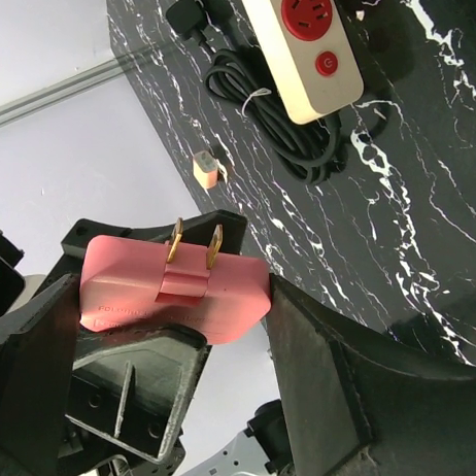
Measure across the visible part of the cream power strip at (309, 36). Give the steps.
Physical size ≈ 5.4 cm
Endpoints: (264, 55), (342, 24)
Size in pixels = √((342 - 264)² + (55 - 24)²) = 84 px
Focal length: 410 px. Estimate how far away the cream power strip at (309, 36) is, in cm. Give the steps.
Depth = focal length · physical size / size in pixels = 410 · 5.4 / 84 = 26.4 cm
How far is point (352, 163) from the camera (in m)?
0.327
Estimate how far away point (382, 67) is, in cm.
25.7
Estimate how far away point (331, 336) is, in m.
0.088
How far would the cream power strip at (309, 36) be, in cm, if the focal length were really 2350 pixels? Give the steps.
Depth = focal length · physical size / size in pixels = 2350 · 5.4 / 84 = 151.1 cm
